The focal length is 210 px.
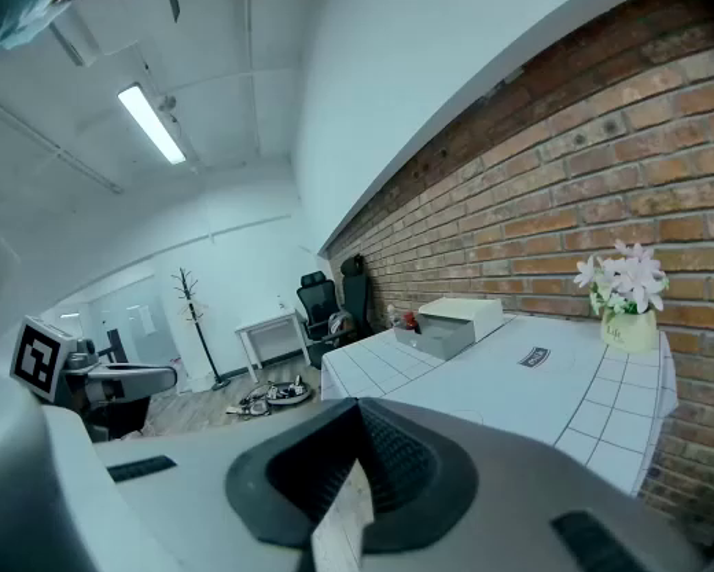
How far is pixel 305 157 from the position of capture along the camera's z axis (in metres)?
2.11

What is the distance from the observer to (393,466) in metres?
0.07

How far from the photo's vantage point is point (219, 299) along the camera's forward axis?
2.74 metres

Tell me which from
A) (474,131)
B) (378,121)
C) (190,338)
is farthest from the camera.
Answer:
(190,338)

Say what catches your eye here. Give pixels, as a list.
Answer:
- box [453,327]

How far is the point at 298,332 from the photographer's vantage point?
8.760 feet

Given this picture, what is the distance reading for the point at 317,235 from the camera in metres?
2.59

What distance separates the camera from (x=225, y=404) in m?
1.96

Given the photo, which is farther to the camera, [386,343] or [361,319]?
[361,319]

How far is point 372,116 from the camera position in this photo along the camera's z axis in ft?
2.62

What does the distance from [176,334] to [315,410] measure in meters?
3.72

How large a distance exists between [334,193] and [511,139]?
1.32 metres

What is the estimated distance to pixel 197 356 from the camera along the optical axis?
8.528ft

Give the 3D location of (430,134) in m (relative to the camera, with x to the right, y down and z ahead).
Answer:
(0.263, -0.551, 0.641)

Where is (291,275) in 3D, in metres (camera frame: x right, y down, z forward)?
(-0.982, -0.161, 3.051)

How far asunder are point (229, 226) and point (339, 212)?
86.07 inches

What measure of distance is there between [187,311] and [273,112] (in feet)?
9.74
